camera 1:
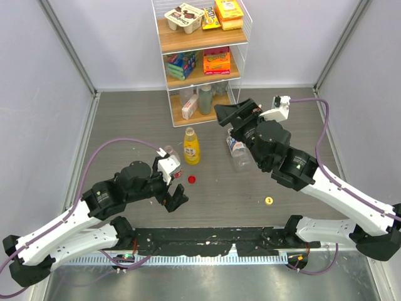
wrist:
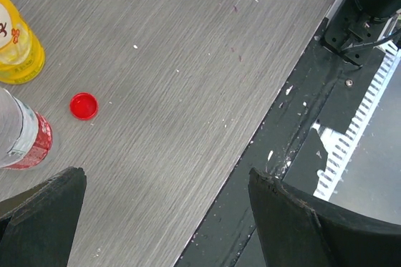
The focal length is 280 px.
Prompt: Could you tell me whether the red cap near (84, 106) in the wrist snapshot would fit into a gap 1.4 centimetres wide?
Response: No.

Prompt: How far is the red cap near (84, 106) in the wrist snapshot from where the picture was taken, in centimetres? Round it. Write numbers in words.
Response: Thirty-four centimetres.

